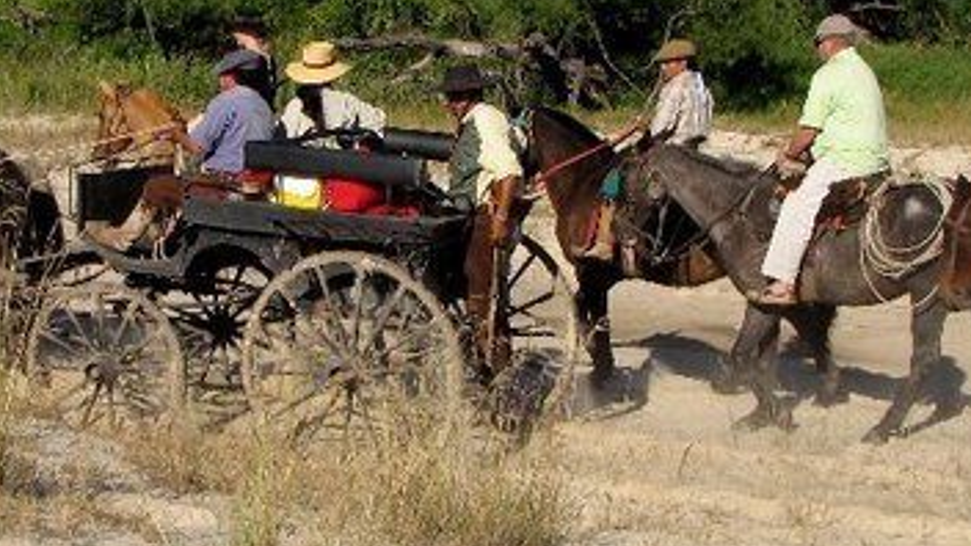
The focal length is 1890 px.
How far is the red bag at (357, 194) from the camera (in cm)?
903.1
